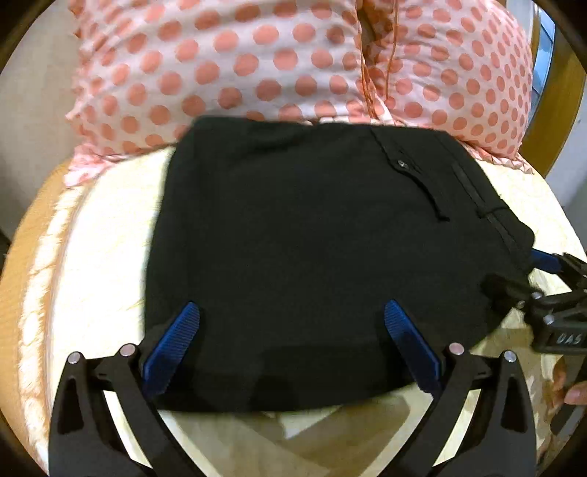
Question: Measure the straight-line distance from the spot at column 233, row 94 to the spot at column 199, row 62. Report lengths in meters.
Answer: That's roughly 0.059 meters.

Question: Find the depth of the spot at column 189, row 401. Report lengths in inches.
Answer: 3.2 inches or so.

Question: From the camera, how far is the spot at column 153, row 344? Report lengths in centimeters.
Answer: It's about 6.7 centimeters away.

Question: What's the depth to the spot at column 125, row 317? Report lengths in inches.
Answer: Looks like 4.6 inches.

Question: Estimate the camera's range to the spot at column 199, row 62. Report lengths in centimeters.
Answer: It's roughly 17.0 centimeters from the lens.

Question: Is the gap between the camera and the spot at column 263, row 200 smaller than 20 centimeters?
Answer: Yes

